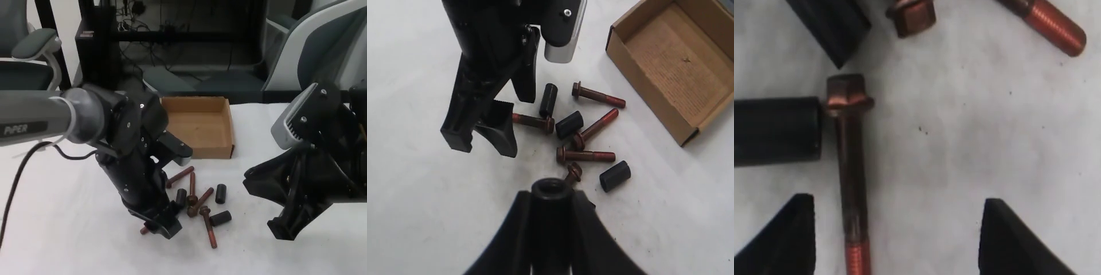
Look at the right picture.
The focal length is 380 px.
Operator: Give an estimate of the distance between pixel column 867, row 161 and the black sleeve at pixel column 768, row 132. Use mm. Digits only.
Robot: 38
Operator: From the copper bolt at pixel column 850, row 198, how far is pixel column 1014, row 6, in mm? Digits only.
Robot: 88
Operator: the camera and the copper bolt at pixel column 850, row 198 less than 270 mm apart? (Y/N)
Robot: Y
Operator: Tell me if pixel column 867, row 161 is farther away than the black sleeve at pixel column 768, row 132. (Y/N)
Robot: Y
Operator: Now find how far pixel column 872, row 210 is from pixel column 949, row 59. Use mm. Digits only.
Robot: 63
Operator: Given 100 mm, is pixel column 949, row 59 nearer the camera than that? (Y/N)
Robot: N
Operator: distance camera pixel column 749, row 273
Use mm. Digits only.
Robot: 80
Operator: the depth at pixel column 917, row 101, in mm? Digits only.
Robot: 139
